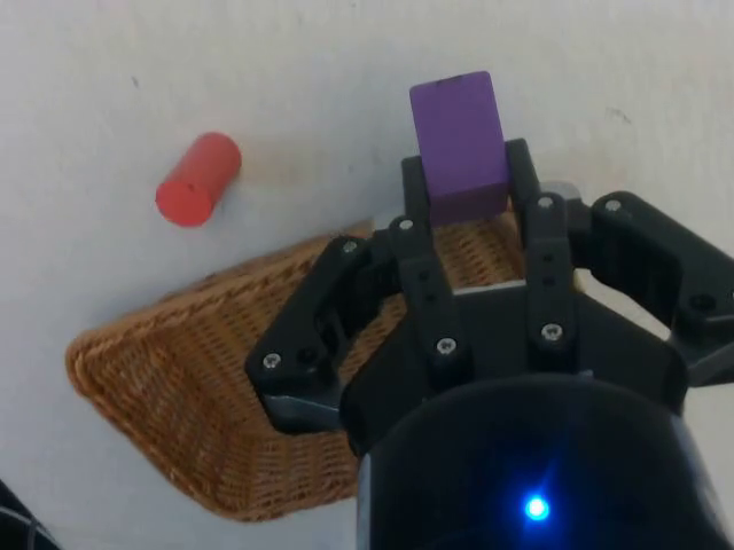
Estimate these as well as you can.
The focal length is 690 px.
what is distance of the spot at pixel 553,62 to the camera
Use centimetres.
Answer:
35.8 centimetres.
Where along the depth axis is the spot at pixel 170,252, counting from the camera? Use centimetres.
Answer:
Roughly 44.5 centimetres from the viewpoint.
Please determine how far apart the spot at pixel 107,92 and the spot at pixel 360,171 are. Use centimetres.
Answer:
~14.6 centimetres
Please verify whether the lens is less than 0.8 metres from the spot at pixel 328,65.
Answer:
Yes.
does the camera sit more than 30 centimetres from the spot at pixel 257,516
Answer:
Yes.
